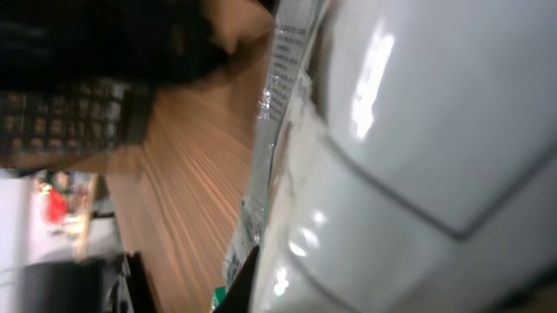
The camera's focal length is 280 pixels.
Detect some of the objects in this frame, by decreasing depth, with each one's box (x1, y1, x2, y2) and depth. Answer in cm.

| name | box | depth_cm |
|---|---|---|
| red object | [45, 189, 68, 223] | 194.7 |
| black mesh basket | [0, 82, 137, 156] | 39.4 |

